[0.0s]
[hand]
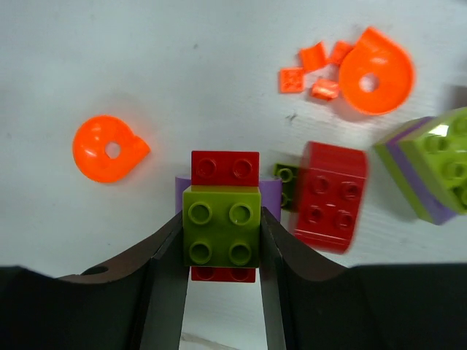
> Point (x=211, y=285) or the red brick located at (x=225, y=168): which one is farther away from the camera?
point (x=211, y=285)
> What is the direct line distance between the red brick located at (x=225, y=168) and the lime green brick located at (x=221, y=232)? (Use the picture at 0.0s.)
roughly 3.0 cm
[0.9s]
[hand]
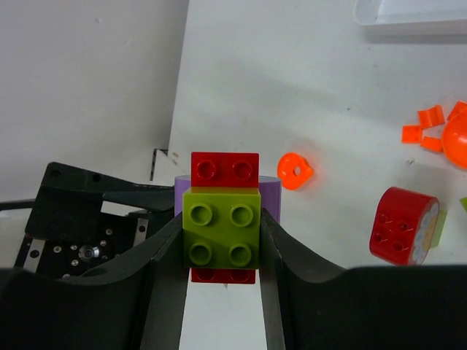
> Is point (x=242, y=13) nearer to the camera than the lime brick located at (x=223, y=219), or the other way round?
the lime brick located at (x=223, y=219)
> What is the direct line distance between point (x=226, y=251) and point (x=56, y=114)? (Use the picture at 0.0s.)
roughly 18.7 cm
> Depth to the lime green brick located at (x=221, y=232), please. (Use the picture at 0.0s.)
roughly 11.7 cm
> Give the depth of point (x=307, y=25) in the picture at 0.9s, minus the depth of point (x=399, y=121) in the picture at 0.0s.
15.3 cm
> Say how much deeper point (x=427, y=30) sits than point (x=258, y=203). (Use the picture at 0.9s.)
roughly 11.6 cm
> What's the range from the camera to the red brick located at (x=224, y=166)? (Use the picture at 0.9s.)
roughly 13.2 cm
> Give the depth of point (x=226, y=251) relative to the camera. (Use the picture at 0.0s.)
roughly 11.8 cm
